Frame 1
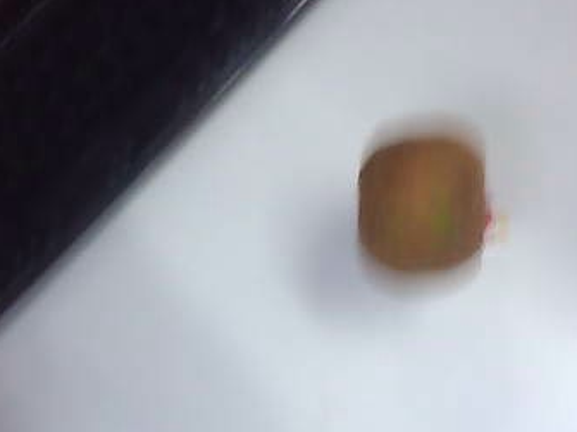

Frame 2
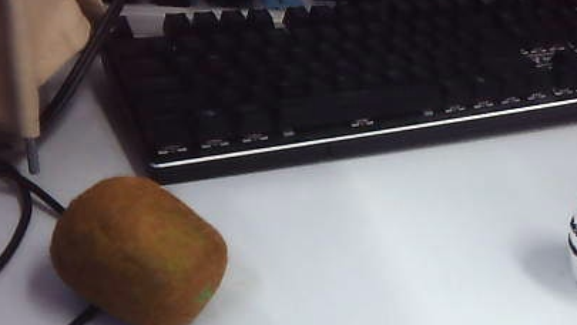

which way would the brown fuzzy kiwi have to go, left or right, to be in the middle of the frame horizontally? Right.
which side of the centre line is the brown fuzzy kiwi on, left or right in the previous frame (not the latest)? Right.
